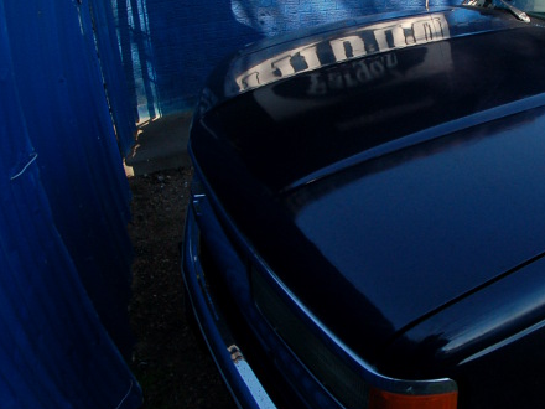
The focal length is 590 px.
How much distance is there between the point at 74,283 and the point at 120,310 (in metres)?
0.60

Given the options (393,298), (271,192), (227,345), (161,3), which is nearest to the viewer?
(393,298)

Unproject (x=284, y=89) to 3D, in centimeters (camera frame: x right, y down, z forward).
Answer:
(5, -40, 205)

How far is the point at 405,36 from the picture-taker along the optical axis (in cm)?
248

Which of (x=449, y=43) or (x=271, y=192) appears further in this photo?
(x=449, y=43)

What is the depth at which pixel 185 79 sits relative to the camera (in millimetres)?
5929

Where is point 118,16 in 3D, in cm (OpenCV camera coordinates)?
(-135, -172, 564)

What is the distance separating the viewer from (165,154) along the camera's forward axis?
16.3 feet

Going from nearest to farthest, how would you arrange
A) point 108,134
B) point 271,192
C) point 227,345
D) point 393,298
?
point 393,298 → point 271,192 → point 227,345 → point 108,134

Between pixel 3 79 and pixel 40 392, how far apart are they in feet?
3.25

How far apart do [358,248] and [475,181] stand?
1.29 ft

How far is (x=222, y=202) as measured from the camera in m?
1.77

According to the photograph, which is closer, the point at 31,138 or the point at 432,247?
the point at 432,247

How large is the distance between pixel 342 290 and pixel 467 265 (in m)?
0.29

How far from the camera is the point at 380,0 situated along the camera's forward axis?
636cm

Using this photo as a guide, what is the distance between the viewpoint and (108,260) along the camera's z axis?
9.95 ft

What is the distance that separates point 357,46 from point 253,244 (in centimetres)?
116

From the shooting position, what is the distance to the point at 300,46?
2488 mm

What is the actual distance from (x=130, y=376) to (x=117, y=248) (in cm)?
80

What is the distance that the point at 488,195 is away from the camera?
1462 mm

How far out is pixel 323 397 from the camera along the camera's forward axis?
1.57 metres

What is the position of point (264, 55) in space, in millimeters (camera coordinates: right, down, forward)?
(-22, -619, 2454)

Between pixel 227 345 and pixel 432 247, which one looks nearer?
pixel 432 247
